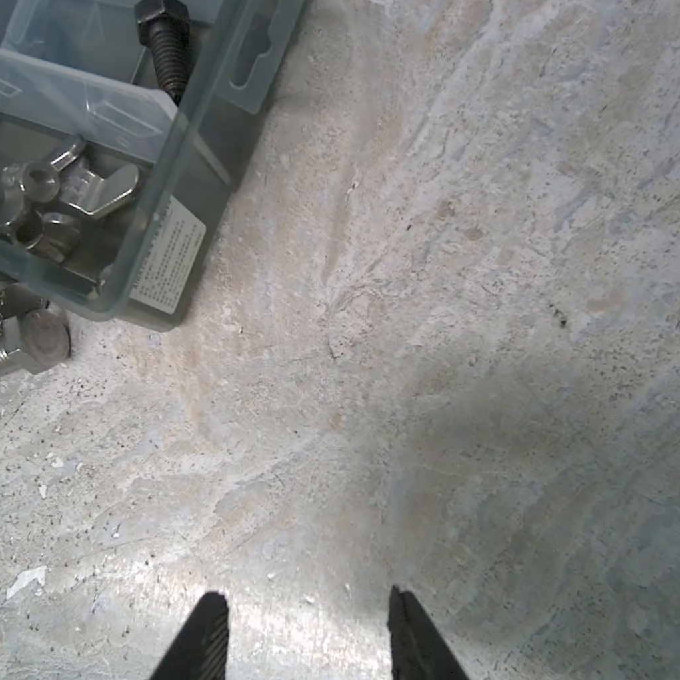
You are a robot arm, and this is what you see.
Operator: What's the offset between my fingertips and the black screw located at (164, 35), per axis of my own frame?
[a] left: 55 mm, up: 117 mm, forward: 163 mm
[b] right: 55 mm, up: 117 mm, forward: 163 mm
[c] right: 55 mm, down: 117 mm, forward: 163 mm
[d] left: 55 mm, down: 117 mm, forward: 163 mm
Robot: [a]
